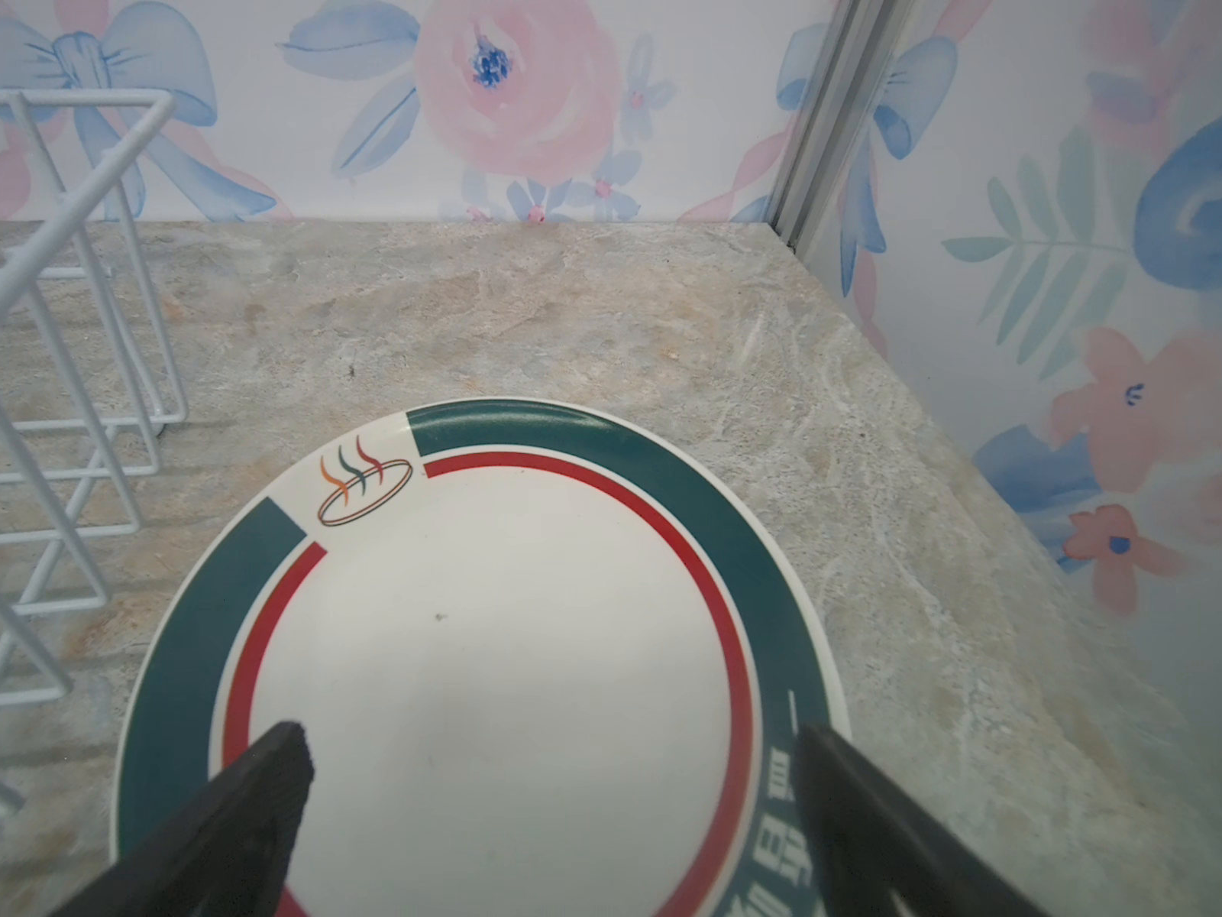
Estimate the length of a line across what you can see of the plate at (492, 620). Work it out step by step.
Real size: about 18.1 cm
Edge pixels: (147, 657), (832, 657)
Size in pixels = 832 - 147 = 685 px
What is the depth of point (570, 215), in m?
0.434
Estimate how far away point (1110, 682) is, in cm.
19.0
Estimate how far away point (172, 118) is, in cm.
34.7
